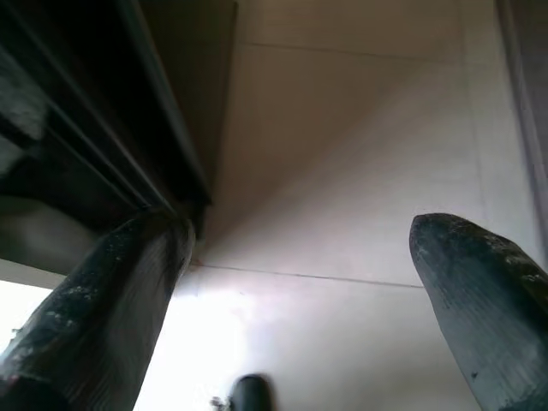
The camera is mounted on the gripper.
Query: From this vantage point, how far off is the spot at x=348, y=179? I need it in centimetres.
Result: Its depth is about 81.0cm.
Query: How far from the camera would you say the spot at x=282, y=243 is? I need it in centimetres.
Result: About 72.6cm from the camera.
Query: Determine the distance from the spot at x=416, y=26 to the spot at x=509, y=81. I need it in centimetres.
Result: Straight line: 27.7cm.
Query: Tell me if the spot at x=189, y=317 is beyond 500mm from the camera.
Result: yep
